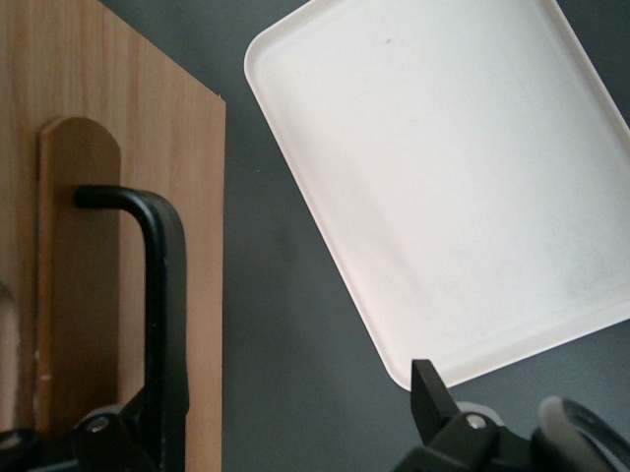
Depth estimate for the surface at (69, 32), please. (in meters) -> The depth is 0.130 meters.
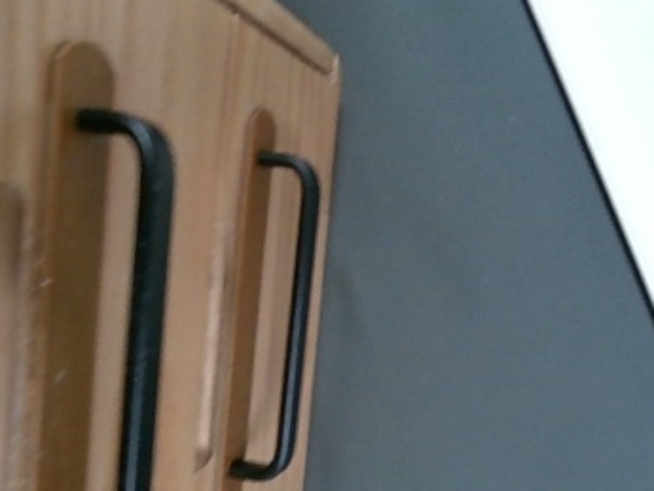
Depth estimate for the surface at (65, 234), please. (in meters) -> The depth is 0.228 meters.
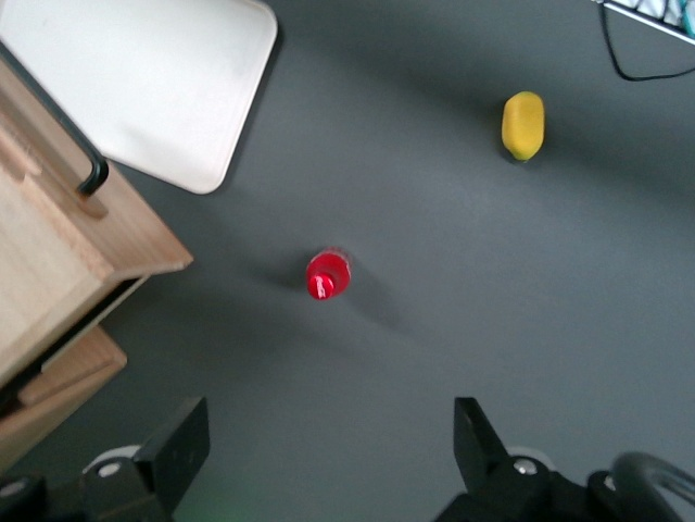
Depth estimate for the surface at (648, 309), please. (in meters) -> The depth is 0.609 meters.
